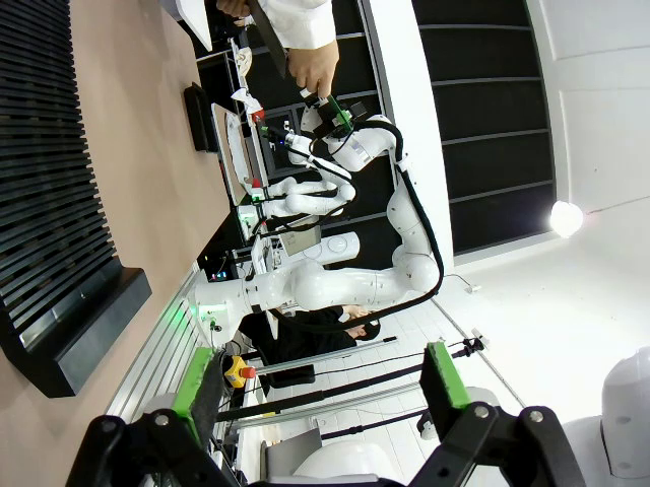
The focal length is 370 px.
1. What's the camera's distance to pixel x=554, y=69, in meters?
4.60
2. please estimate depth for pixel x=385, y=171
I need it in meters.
5.28
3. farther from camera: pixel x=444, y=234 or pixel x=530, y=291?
pixel x=444, y=234
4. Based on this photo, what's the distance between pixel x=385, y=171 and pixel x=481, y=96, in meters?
1.95
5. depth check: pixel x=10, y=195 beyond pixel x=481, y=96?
No.
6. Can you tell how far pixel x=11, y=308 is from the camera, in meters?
0.17
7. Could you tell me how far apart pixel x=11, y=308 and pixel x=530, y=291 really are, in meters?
5.22
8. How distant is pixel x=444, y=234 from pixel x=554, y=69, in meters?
3.35
